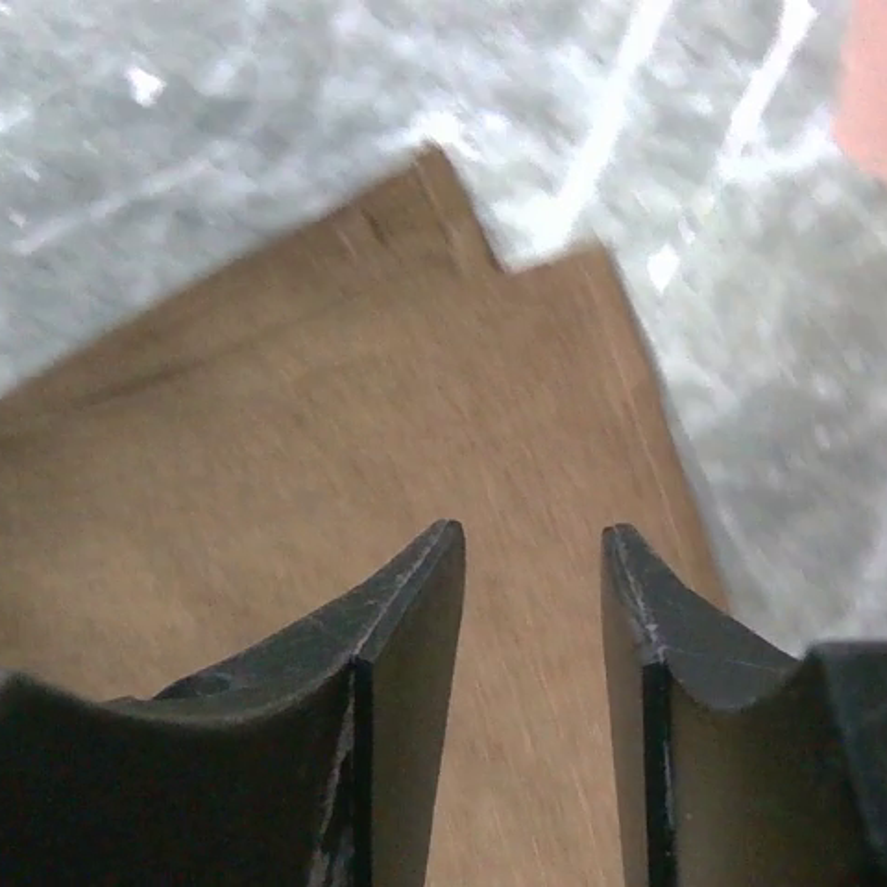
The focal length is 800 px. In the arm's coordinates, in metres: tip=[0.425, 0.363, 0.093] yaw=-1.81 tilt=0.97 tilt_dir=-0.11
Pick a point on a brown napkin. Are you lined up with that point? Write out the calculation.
Brown napkin: at (95, 544)
Spot straight below the gripper: (597, 529)
Gap right in the image ≈ -0.160 m
Gap up in the image ≈ -0.005 m
Image right, in the arm's axes = (cos(yaw), sin(yaw)) = (cos(-1.81), sin(-1.81)) = (-0.237, -0.972)
Image up, in the arm's axes = (-sin(yaw), cos(yaw)) = (0.972, -0.237)
Move = gap right · image right + gap up · image up = -0.160 · (-0.237, -0.972) + (-0.005) · (0.972, -0.237) = (0.033, 0.157) m
Target = tip + move = (0.425, 0.363) + (0.033, 0.157) = (0.458, 0.520) m
Length of the move = √(0.033² + 0.157²) = 0.160 m
Lined up (within 0.02 m)? 0.160 ≥ 0.02, so no
